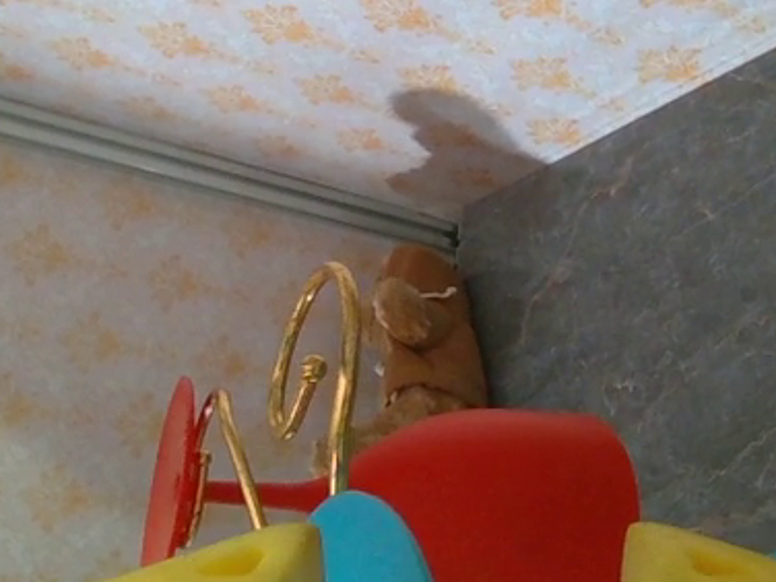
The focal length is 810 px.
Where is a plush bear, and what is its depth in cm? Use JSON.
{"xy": [415, 314], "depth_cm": 71.0}
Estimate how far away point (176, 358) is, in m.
0.798
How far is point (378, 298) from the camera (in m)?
0.707
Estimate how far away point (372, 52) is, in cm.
61.1
